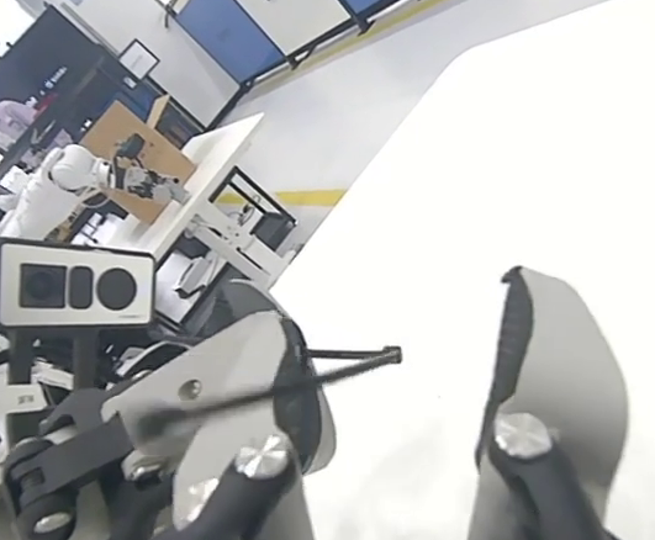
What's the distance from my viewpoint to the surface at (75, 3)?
Roughly 4.75 m

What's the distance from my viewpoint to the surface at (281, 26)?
Roughly 4.62 m

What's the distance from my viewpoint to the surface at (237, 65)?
Roughly 5.42 m

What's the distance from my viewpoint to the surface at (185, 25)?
Roughly 5.35 m

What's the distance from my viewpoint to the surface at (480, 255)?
Roughly 0.39 m

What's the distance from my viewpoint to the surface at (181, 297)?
Roughly 2.66 m

